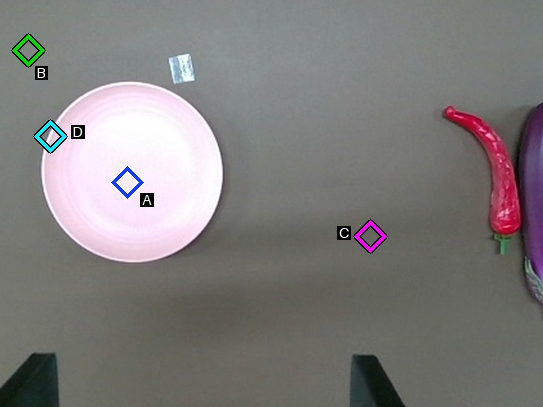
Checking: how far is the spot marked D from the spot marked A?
about 95 millimeters

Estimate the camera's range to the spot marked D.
about 514 millimeters

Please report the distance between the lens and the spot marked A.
about 547 millimeters

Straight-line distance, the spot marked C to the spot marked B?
about 439 millimeters

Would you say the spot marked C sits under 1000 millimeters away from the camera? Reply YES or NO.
YES

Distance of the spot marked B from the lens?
about 526 millimeters

